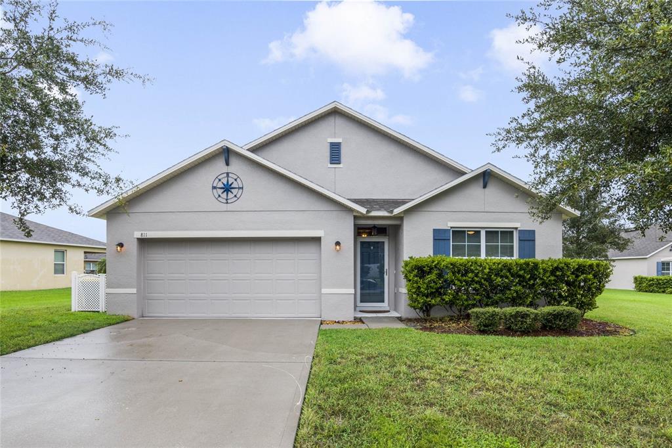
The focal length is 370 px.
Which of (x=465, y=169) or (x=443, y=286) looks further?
(x=465, y=169)

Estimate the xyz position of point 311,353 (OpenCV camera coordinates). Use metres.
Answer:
(-0.44, 2.32, 6.59)

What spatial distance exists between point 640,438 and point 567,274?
648 cm

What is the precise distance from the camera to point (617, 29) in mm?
5762

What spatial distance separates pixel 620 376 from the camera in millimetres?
5246

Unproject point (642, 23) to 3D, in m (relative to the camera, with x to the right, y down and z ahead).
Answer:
(4.29, -2.80, 5.14)

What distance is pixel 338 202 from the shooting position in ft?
33.6

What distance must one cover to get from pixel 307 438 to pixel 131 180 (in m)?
7.98

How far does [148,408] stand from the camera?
14.0ft

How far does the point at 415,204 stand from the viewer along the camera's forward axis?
408 inches

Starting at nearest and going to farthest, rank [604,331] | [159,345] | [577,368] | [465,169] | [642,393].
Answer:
1. [642,393]
2. [577,368]
3. [159,345]
4. [604,331]
5. [465,169]

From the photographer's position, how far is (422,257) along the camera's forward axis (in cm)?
1016

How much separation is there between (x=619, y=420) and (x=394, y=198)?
30.7ft

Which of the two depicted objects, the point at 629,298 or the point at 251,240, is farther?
the point at 629,298

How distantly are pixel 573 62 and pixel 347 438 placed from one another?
7.35m

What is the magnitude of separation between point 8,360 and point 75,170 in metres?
4.29

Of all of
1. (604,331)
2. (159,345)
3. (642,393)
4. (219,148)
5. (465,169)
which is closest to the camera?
(642,393)

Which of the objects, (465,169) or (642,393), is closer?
(642,393)

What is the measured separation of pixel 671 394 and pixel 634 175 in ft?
9.22

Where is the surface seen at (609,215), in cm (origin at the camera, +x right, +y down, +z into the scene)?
(534, -17, 718)

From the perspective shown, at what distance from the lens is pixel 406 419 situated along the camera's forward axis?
3.88 m

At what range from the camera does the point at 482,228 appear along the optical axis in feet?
34.8

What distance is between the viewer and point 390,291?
38.2 ft
